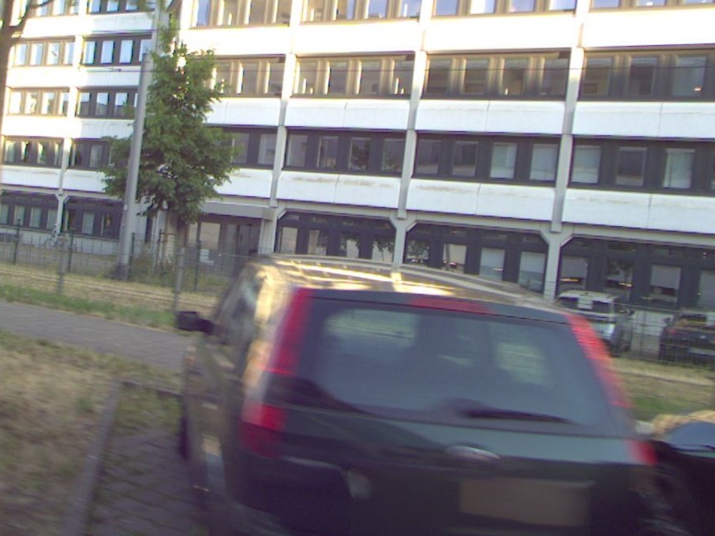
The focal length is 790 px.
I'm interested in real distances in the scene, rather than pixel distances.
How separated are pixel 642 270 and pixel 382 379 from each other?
2935 cm

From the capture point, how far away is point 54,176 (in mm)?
48251

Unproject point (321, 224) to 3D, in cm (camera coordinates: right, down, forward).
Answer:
(-165, -182, 3506)

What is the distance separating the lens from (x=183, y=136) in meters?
27.9

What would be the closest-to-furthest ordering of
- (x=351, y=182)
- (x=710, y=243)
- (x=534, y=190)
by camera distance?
(x=710, y=243), (x=534, y=190), (x=351, y=182)

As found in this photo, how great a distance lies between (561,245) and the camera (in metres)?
31.3

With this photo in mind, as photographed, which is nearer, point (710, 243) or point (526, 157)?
point (710, 243)

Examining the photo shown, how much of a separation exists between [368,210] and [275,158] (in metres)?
4.98

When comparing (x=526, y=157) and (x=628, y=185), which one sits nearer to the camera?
(x=526, y=157)

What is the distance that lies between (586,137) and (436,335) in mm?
29678

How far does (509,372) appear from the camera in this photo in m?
2.98

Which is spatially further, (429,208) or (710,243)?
(429,208)

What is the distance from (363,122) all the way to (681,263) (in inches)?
511

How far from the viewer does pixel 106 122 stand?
1856 inches

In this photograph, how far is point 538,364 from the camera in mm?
2924

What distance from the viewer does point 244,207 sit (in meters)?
36.3

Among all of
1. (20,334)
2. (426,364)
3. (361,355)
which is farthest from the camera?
(20,334)

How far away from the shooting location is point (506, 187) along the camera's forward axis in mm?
32066

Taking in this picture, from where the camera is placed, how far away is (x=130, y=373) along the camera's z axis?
759 cm

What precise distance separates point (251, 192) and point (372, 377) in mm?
33600

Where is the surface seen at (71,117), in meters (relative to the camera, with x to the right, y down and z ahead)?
(-18.04, -9.23, 48.11)

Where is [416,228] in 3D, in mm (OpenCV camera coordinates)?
(2323, -1559, 33530)

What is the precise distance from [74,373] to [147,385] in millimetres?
852
